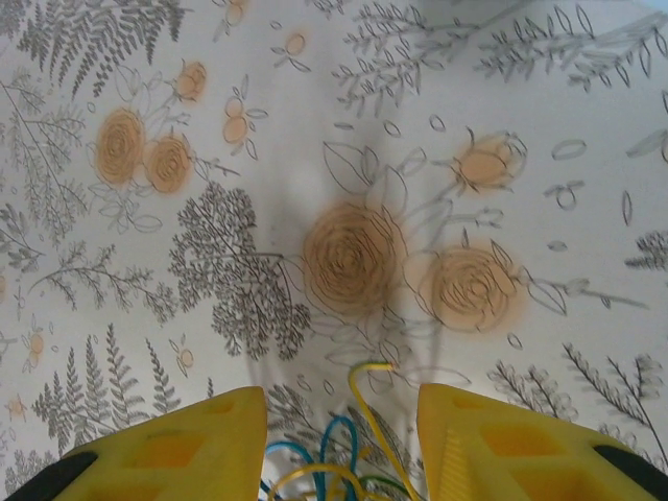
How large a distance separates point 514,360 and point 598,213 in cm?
4.7

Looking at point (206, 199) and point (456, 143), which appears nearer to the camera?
point (456, 143)

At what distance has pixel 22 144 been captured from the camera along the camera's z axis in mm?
258

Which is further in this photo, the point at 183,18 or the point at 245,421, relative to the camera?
the point at 183,18

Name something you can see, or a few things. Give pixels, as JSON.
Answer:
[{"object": "cables", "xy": [334, 475]}]

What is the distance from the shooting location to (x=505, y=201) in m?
0.121

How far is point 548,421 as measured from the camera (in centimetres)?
7.2

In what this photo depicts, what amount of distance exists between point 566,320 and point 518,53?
8.0 centimetres

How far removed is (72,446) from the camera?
8.55 inches

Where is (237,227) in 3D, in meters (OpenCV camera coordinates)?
(-0.041, -0.010, 0.170)

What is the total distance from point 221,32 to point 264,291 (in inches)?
4.60

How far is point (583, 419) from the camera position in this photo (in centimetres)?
10.9

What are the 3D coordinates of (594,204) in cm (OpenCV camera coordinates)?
(7.1, -1.3, 11.1)

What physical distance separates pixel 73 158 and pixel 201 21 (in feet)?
0.366

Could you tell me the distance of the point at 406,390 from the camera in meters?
0.133

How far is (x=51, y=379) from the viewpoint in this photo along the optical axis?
0.230 m

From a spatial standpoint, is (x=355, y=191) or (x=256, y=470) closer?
(x=256, y=470)

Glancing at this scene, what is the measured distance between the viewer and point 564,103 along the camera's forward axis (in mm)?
115
